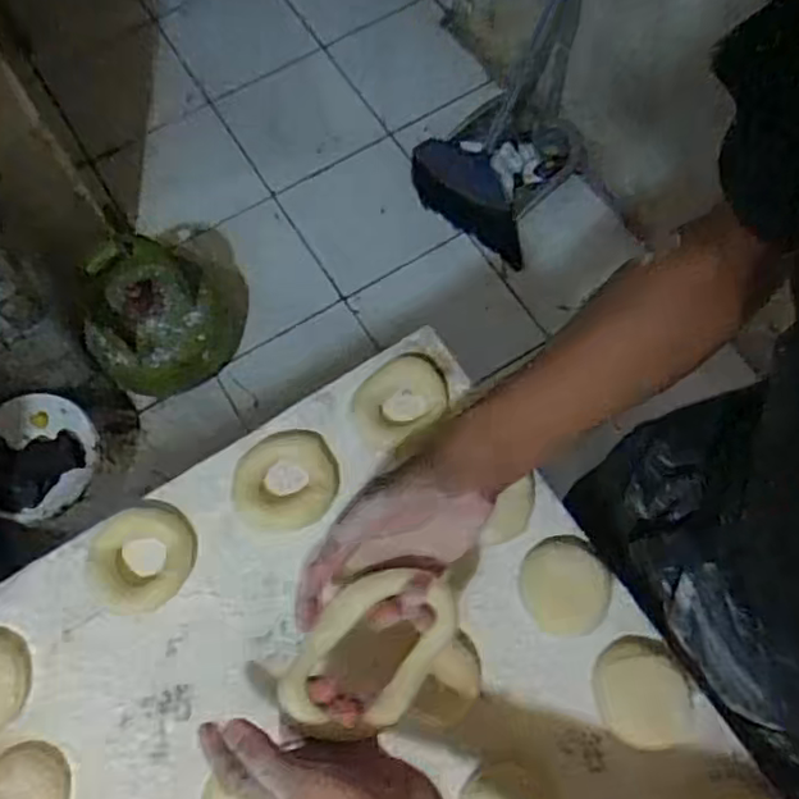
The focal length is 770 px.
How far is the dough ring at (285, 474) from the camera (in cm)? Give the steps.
Edges: (232, 480), (339, 480)
Real size ≈ 7.8 cm
Size in the image = 339 − 232 = 107 px
Distance from the camera = focal length × real size ÷ size in the image = 770 × 7.8 ÷ 107 = 56.1 cm
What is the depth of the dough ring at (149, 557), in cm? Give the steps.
Edges: (87, 556), (197, 555)
Real size ≈ 7.7 cm
Size in the image = √((197 − 87)² + (556 − 555)²) = 110 px
Distance from the camera = focal length × real size ÷ size in the image = 770 × 7.7 ÷ 110 = 53.9 cm
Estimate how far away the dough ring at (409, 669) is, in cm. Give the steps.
Edges: (419, 570), (319, 730)
Real size ≈ 11.0 cm
Size in the image = √((419 − 319)² + (730 − 570)²) = 189 px
Distance from the camera = focal length × real size ÷ size in the image = 770 × 11.0 ÷ 189 = 44.8 cm
